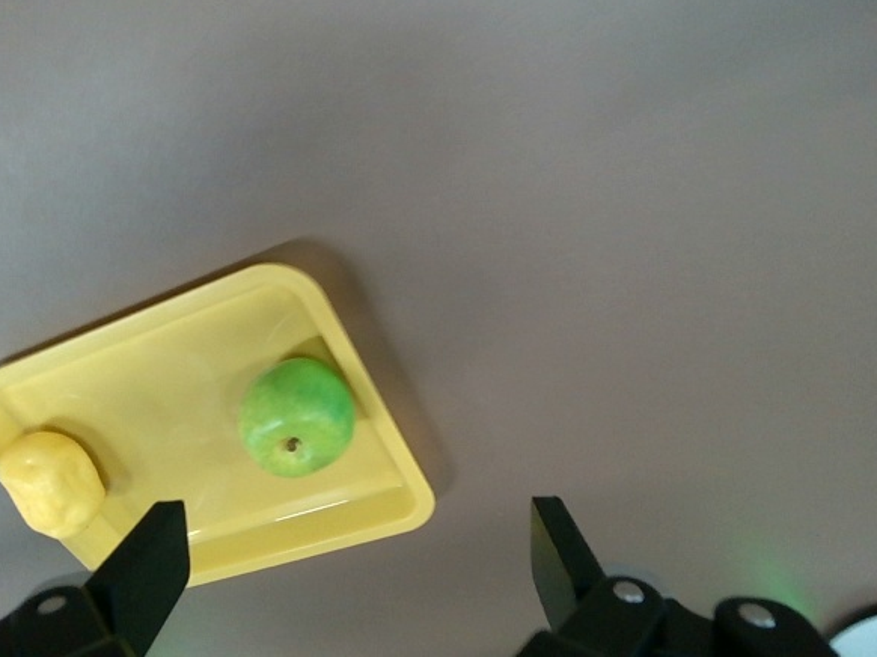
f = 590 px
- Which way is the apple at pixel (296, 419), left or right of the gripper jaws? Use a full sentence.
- Compared with the jaws, the apple at pixel (296, 419) is off to the left.
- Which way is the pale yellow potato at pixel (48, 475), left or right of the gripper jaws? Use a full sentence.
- Compared with the jaws, the pale yellow potato at pixel (48, 475) is off to the left.
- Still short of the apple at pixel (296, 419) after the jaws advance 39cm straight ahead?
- no
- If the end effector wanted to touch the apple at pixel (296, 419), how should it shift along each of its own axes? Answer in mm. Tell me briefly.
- Move the gripper 56mm to the left, 49mm down and 225mm forward.
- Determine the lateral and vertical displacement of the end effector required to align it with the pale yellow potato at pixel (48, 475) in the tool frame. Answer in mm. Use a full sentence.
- It's 256mm to the left and 109mm down in the gripper's frame.
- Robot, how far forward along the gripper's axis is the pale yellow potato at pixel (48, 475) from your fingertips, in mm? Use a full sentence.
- In the pointing direction, the distance still to close between the jaws and the pale yellow potato at pixel (48, 475) is 273mm.
